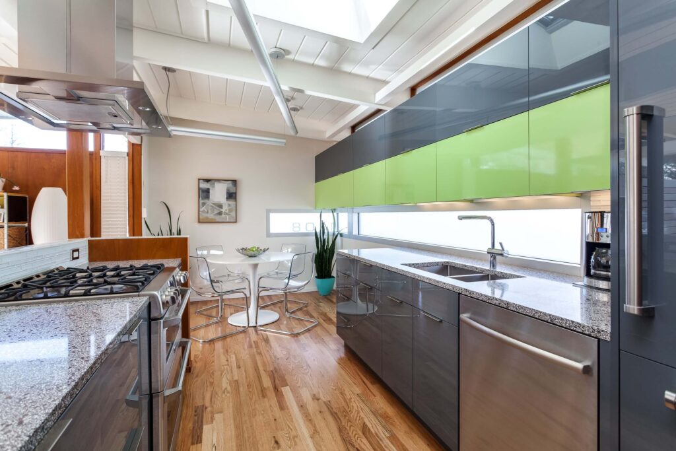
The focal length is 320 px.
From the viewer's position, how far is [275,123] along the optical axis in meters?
4.65

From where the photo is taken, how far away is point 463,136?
2125mm

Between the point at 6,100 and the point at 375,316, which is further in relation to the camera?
the point at 375,316

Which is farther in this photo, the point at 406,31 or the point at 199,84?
the point at 199,84

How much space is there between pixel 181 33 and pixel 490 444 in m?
3.31

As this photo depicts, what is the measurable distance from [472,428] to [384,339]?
0.83 metres

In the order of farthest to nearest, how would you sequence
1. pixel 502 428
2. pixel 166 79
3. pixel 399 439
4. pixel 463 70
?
pixel 166 79 > pixel 463 70 > pixel 399 439 > pixel 502 428

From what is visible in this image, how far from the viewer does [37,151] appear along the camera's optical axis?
355cm

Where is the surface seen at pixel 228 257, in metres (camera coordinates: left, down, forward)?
(1.27, 0.37, 3.76)

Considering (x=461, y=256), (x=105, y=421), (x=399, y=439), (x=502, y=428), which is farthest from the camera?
(x=461, y=256)

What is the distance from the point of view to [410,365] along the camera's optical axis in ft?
6.23

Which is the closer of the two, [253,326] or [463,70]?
[463,70]

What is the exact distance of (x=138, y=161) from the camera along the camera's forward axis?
12.7ft

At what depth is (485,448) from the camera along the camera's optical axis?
136 cm

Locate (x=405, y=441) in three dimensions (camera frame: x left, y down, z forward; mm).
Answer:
(-364, 1171, 1759)

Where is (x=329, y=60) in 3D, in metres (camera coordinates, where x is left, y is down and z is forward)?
(0.08, -1.49, 2.93)

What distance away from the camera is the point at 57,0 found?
5.21 feet

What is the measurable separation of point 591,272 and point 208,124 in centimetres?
478

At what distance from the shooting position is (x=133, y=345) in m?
1.09

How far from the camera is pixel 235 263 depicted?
3359 mm

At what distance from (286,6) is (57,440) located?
2377mm

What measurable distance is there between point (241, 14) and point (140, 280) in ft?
4.62

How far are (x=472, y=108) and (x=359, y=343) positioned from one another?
6.21 ft
